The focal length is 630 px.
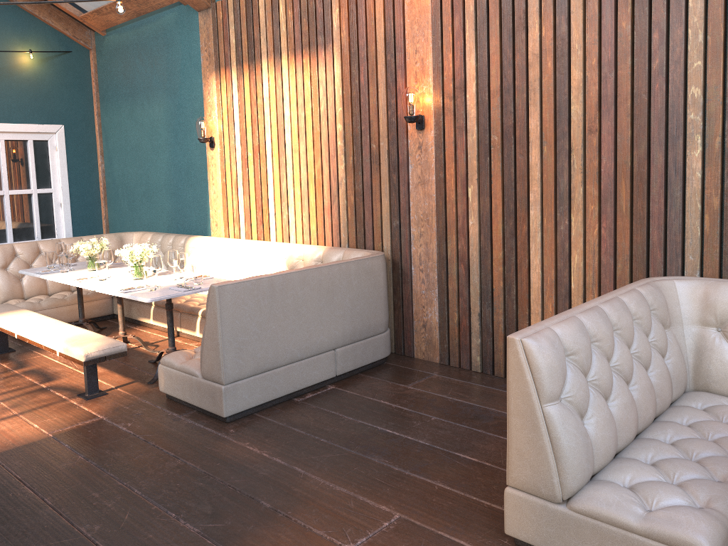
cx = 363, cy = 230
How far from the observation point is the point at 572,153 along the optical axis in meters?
3.96

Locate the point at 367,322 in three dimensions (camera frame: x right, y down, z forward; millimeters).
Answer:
(29, 684, 4688)

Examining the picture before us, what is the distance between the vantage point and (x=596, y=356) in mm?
2640

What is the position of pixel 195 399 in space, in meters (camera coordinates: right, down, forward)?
(-1.06, 1.06, 3.97)

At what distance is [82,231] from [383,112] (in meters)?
5.23

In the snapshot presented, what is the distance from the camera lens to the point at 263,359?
13.0 ft

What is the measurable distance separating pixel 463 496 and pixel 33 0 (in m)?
7.74

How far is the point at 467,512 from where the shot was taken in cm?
275

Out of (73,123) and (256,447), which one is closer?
(256,447)

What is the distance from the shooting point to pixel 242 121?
621cm

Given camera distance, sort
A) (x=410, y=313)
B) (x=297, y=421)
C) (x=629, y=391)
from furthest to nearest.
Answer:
(x=410, y=313) → (x=297, y=421) → (x=629, y=391)

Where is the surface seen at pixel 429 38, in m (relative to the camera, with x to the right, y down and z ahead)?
(0.48, -1.42, 4.63)

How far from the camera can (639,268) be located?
3.75 metres

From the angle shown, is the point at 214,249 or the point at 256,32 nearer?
the point at 256,32

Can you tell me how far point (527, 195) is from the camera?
4212 mm

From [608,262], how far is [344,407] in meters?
1.89

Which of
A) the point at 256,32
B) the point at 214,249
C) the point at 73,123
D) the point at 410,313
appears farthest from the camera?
the point at 73,123

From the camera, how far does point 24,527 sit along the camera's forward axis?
2760mm

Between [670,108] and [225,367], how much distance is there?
2.98 meters

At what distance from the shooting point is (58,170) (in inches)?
320

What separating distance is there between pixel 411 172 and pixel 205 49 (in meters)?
2.99

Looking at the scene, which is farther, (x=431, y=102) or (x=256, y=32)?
(x=256, y=32)

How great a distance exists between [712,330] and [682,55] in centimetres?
151
